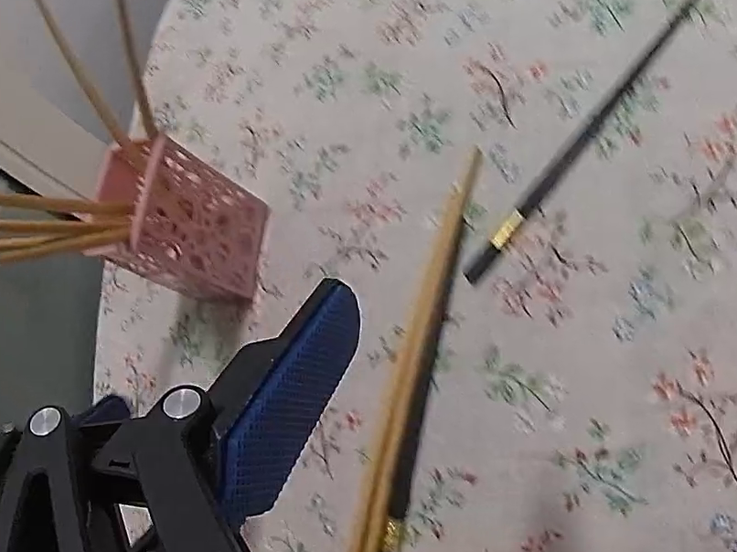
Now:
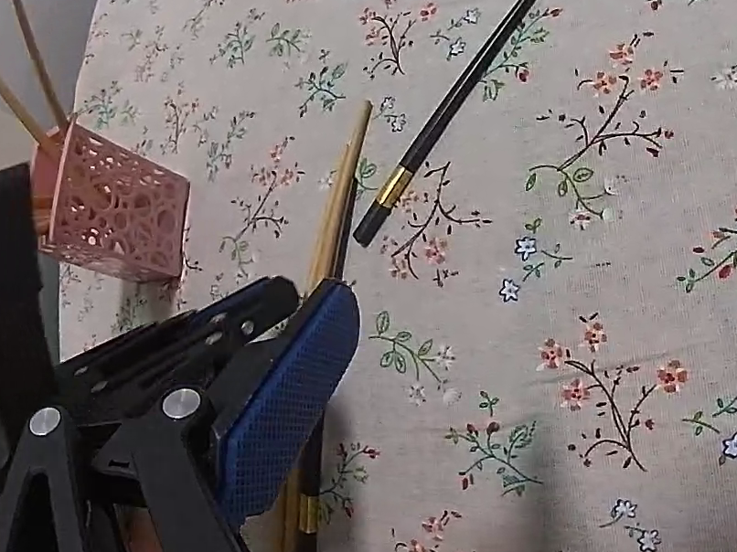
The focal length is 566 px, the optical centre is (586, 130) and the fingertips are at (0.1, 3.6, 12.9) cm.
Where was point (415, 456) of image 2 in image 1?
[518, 480]
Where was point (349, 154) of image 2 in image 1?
[457, 196]
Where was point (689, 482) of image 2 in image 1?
out of view
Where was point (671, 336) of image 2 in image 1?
out of view
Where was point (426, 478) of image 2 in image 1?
[528, 500]
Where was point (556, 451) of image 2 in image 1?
[662, 473]
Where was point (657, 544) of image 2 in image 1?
out of view
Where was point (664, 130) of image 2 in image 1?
out of view
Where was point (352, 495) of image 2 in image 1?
[444, 519]
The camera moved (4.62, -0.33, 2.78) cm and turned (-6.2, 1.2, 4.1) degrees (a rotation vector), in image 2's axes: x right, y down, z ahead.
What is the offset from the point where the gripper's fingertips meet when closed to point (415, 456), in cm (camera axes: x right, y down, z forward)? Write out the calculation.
Same point in image 1: (518, 480)
Lens distortion: too large to triangulate
Estimated depth ≈ 19.5 cm
Right of the camera ≈ -7.0 cm
Down from the camera ≈ 13.3 cm
Offset = (right, down, depth) − fingertips = (-7.0, 13.3, 19.5) − (0.1, 3.6, 12.9) = (-7.1, 9.7, 6.6) cm
Is that point where the fingertips would close? no
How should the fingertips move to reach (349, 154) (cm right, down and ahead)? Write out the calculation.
Same point in image 1: (457, 196)
Lens distortion: too large to triangulate
Estimated depth ≈ 26.4 cm
Right of the camera ≈ -11.8 cm
Down from the camera ≈ 1.2 cm
Offset = (right, down, depth) − fingertips = (-11.8, 1.2, 26.4) − (0.1, 3.6, 12.9) = (-11.9, -2.4, 13.5) cm
Is that point where the fingertips would close? no
